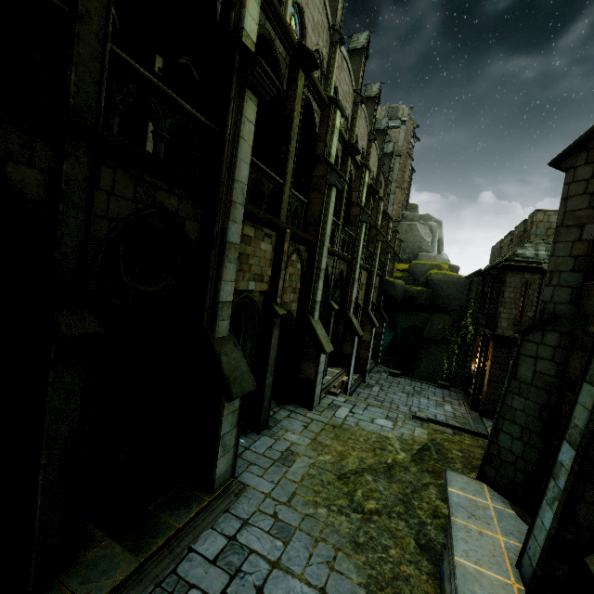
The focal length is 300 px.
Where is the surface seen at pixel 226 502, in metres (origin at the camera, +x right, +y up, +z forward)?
(-1.52, -4.47, 6.46)

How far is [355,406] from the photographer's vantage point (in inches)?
504

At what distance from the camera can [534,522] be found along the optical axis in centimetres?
541

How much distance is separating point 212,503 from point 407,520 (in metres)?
4.36

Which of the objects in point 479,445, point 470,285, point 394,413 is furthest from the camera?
point 470,285

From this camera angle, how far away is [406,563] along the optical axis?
5637 mm

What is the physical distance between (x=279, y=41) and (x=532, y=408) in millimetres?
11854

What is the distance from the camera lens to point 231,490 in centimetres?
672

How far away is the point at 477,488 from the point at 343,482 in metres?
3.52

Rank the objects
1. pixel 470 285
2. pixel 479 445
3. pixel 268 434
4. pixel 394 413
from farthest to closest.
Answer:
1. pixel 470 285
2. pixel 394 413
3. pixel 479 445
4. pixel 268 434

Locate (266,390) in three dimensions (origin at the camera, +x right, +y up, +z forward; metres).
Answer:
(-0.97, -3.00, 9.54)

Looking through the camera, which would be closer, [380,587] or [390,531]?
[380,587]

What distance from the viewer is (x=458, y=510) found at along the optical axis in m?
6.84

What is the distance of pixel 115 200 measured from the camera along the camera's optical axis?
4598mm

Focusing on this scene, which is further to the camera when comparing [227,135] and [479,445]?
[479,445]

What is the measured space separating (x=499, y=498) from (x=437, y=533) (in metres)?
2.38

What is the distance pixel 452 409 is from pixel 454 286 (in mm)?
14939

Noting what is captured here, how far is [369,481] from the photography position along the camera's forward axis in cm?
770

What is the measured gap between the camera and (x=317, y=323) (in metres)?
12.2

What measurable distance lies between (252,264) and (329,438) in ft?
20.5

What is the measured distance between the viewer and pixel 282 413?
1121cm

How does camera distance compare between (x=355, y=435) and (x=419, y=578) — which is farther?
(x=355, y=435)

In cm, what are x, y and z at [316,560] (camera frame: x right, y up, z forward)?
(35, -483, 545)
